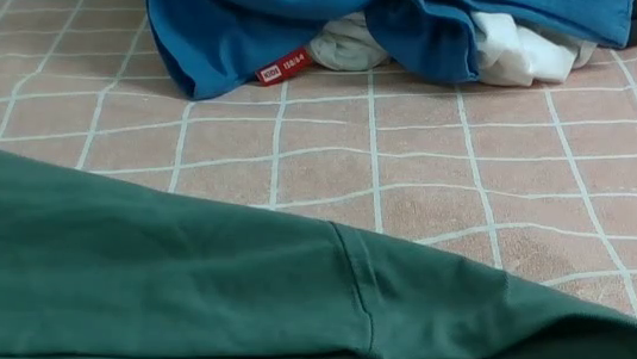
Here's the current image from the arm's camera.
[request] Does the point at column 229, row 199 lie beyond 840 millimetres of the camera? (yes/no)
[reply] No.
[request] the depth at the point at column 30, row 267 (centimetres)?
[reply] 45.8 centimetres.
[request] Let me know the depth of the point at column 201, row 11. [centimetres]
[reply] 65.4 centimetres.
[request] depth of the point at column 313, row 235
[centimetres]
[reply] 45.1 centimetres.
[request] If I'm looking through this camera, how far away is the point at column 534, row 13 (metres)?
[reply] 0.624 metres.
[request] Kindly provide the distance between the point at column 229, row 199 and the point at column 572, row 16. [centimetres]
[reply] 24.2 centimetres.
